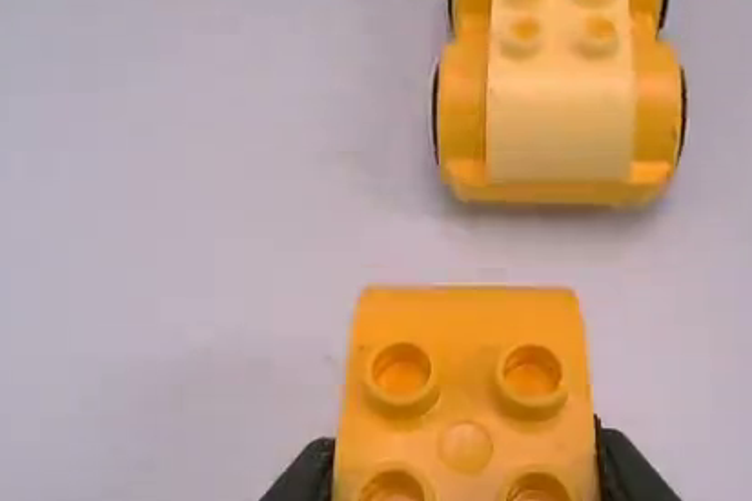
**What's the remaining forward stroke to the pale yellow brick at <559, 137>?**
Roughly 7.6 cm ahead of the tips.

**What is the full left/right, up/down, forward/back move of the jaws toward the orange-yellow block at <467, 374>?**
0.0 cm to the left, 1.5 cm up and 0.3 cm forward, gripper frame.

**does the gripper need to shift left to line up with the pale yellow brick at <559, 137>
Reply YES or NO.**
NO

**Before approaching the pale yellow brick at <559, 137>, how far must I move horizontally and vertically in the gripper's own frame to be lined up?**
In the gripper's frame, pointing the fingers straight at the pale yellow brick at <559, 137> calls for a shift of 2.0 cm to the right and 2.0 cm up.

